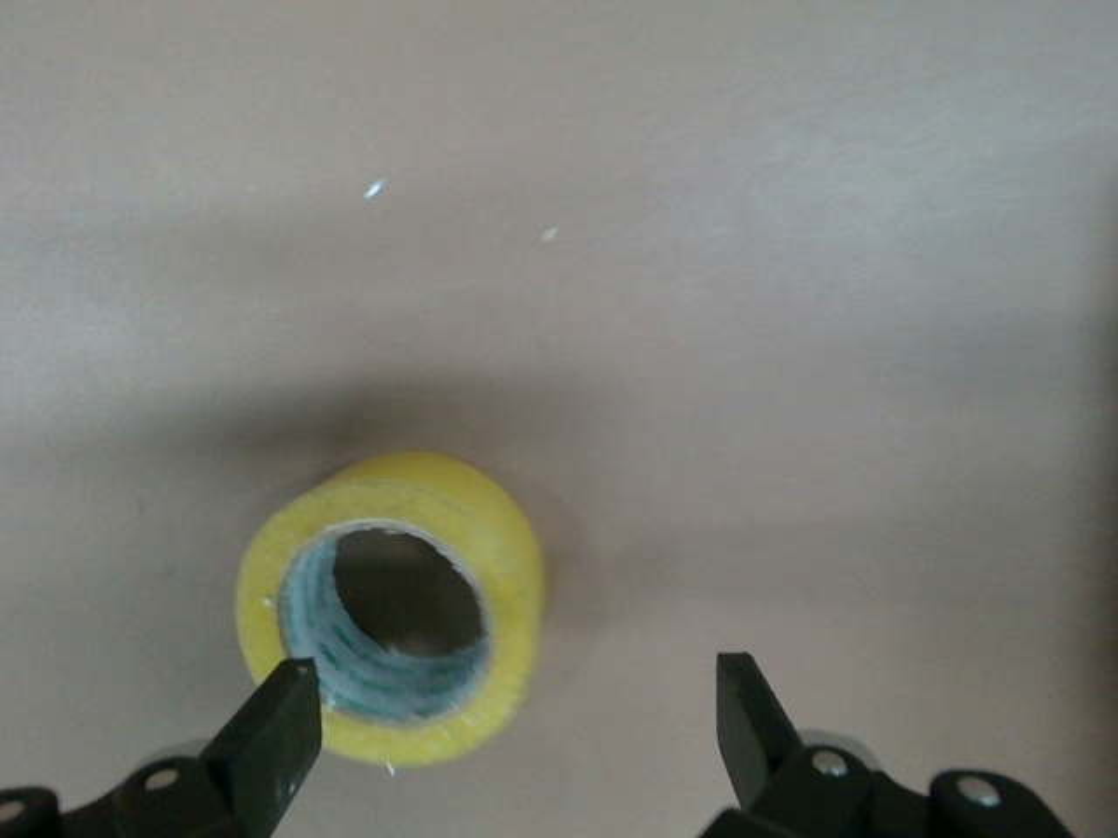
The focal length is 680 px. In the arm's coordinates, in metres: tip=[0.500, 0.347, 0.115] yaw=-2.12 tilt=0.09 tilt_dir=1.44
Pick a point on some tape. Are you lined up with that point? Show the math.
Tape: at (397, 707)
Where the gripper would land: (555, 530)
Gap right in the image: about -0.057 m
Gap up in the image: about -0.057 m
Image right, in the arm's axes = (cos(yaw), sin(yaw)) = (cos(-2.12), sin(-2.12)) = (-0.522, -0.853)
Image up, in the arm's axes = (-sin(yaw), cos(yaw)) = (0.853, -0.522)
Move = gap right * image right + gap up * image up = -0.057 * (-0.522, -0.853) + (-0.057) * (0.853, -0.522) = (-0.019, 0.078) m
Target = tip + move = (0.500, 0.347) + (-0.019, 0.078) = (0.481, 0.425) m
Length of the move = sqrt((-0.019)^2 + 0.078^2) = 0.080 m
Lined up (within 0.02 m)? 0.080 >= 0.02, so no
